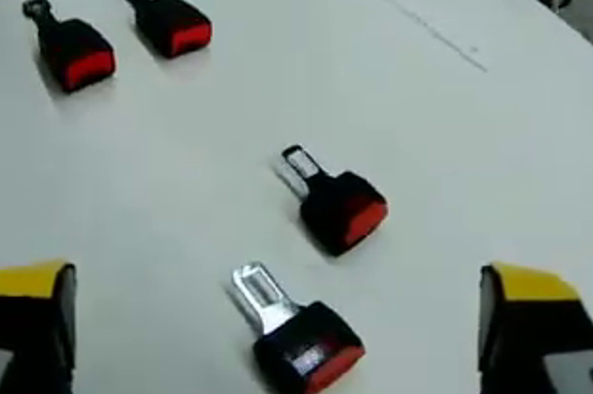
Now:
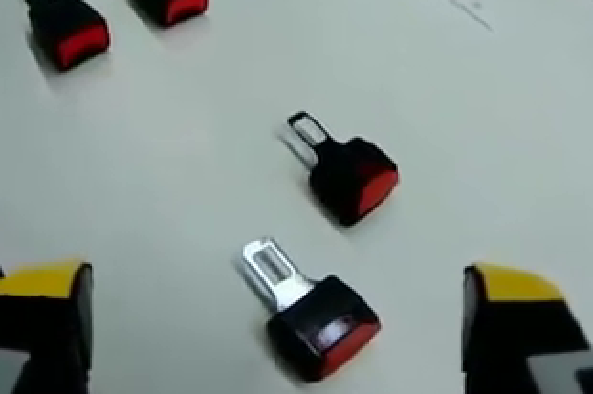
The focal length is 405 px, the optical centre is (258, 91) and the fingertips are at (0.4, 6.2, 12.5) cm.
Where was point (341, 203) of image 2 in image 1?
[330, 234]
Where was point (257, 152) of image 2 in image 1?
[249, 183]
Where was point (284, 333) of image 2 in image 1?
[269, 355]
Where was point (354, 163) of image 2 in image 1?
[344, 196]
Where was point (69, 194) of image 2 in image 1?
[67, 210]
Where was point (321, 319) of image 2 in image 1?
[306, 342]
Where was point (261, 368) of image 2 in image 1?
[245, 389]
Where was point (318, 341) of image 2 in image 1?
[303, 363]
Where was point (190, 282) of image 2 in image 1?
[179, 303]
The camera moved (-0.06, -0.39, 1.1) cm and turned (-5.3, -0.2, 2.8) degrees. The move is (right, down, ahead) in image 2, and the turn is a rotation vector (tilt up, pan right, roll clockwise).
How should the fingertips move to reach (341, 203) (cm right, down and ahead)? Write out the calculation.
In image 1: (330, 234)
Lens distortion: too large to triangulate
Estimated depth ≈ 24.2 cm
Right of the camera ≈ 5.2 cm
Down from the camera ≈ 7.0 cm
From the fingertips = (right, down, depth) - fingertips = (5.2, 7.0, 24.2) - (0.4, 6.2, 12.5) = (4.8, 0.8, 11.7) cm
Is that point where the fingertips would close? no
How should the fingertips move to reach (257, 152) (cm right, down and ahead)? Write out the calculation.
In image 1: (249, 183)
Lens distortion: small
Corrected for the turn = (249, 183) rotated by (5.3, 0.2, -2.8) degrees = (254, 145)
Disparity in y = 145 - 152 = -7 px, too small to triangulate
Estimated depth ≈ 27.8 cm
Right of the camera = (x - centre x) × depth / focal length = (257 - 258) × 27.8 / 405 = -0.1 cm
Down from the camera = (y - centre y) × depth / focal length = (152 - 91) × 27.8 / 405 = 4.2 cm
From the fingertips = (right, down, depth) - fingertips = (-0.1, 4.2, 27.8) - (0.4, 6.2, 12.5) = (-0.5, -2.0, 15.3) cm
Is that point where the fingertips would close? no
